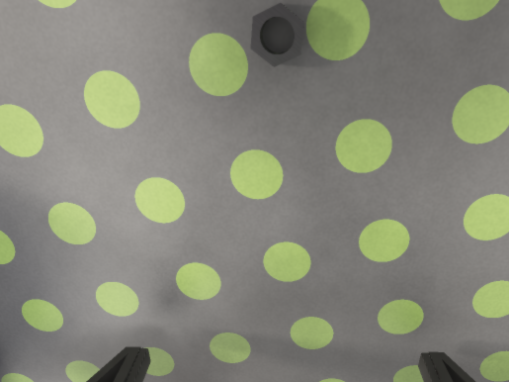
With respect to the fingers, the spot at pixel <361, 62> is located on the right.
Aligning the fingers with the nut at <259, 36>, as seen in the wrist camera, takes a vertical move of 0.079 meters up.
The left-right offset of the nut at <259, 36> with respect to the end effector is 0.005 meters left.
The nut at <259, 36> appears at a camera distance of 0.072 meters.
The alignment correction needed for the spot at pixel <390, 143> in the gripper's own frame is 0.023 meters right and 0.057 meters up.
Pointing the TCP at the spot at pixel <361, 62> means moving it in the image up.
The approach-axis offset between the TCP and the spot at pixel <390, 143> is 0.008 meters.
